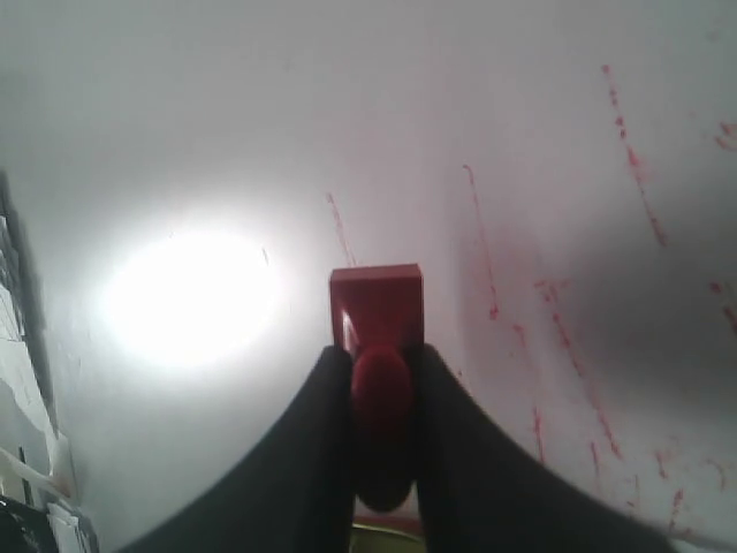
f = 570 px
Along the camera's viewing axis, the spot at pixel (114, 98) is 304 millimetres out.
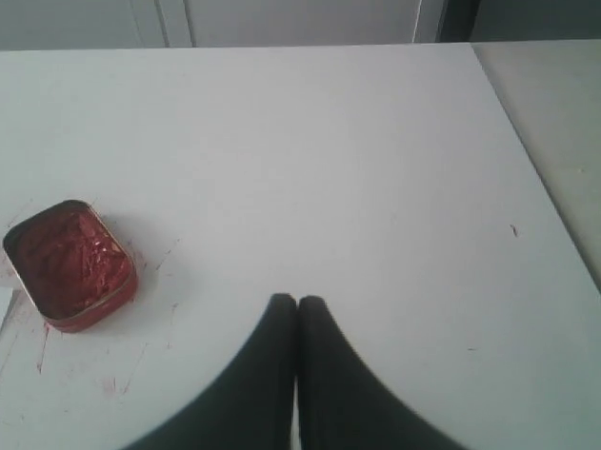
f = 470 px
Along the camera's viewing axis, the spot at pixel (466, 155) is 529 millimetres out.
